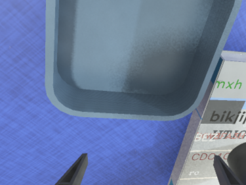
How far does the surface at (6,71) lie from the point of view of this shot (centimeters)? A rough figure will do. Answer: 23 cm or so.
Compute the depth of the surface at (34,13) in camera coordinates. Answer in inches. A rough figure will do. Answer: Maybe 8 in.
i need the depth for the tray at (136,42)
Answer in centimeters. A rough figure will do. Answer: Estimated at 22 cm.
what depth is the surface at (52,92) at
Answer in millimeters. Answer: Depth: 204 mm.
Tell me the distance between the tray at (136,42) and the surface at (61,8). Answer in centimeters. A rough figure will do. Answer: Estimated: 6 cm.
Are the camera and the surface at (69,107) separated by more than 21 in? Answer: no
